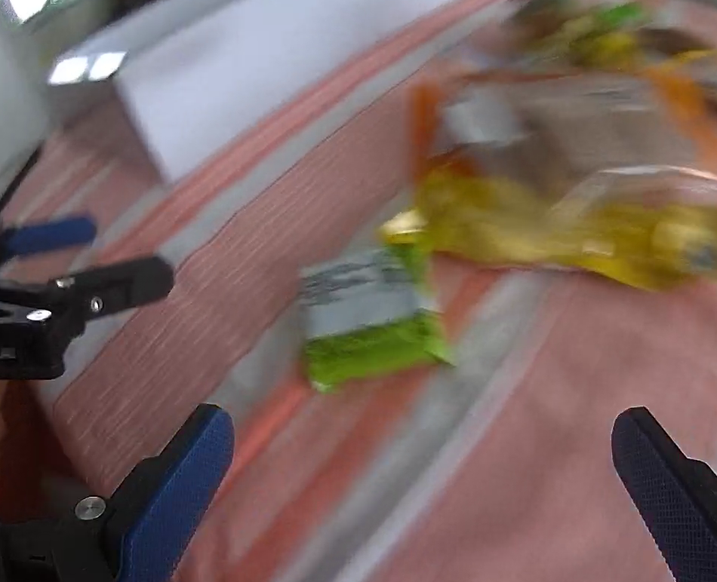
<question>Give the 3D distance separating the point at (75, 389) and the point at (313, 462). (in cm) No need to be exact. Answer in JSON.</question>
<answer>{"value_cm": 15}</answer>
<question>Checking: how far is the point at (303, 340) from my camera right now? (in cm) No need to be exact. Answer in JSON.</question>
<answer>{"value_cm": 20}</answer>
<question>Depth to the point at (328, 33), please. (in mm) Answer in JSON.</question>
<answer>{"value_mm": 386}</answer>
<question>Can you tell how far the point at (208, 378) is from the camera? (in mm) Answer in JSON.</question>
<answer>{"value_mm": 197}</answer>
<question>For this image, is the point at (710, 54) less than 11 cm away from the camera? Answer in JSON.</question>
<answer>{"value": false}</answer>
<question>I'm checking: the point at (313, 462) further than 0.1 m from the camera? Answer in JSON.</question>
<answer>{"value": true}</answer>
